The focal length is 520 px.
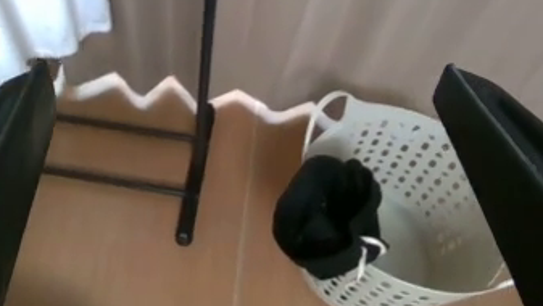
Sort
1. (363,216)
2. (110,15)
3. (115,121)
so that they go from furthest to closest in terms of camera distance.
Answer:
(115,121) > (110,15) > (363,216)

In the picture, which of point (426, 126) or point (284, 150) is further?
point (284, 150)

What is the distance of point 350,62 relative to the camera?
129.3cm

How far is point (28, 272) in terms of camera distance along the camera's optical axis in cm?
115.3

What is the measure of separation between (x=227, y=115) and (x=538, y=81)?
2.526 feet

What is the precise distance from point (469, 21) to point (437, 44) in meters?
0.089

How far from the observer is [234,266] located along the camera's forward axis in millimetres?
1242

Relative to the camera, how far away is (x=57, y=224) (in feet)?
4.004

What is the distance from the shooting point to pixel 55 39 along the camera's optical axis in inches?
41.25

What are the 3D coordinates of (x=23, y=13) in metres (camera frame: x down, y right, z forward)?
(-0.269, -0.480, 0.954)

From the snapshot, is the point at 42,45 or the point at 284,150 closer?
the point at 42,45

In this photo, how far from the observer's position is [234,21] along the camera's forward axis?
1243mm

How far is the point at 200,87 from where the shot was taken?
1.047m

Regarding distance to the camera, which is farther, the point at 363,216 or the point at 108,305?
the point at 108,305

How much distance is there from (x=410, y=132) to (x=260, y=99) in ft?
1.466

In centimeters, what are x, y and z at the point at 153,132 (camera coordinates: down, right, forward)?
(-5.5, -31.4, 138.4)

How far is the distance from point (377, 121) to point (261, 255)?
41.1 centimetres

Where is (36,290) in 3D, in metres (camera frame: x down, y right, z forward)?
(0.304, -0.518, 1.135)

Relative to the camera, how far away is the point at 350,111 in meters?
1.109

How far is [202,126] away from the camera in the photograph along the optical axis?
3.824ft

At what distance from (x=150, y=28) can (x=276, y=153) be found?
18.48 inches

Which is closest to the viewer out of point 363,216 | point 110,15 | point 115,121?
point 363,216

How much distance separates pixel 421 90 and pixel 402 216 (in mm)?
321
